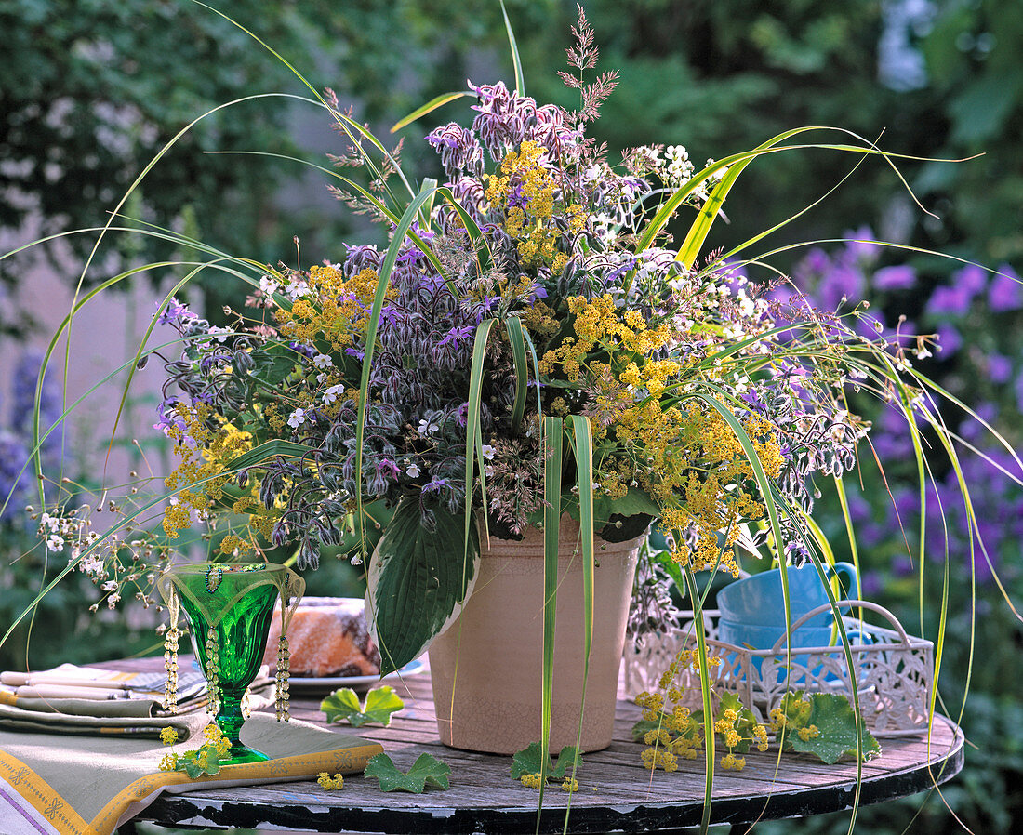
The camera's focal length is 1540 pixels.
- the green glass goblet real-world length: 0.16 meters
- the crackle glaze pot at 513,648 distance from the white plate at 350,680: 0.29 meters
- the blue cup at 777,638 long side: 0.15 meters
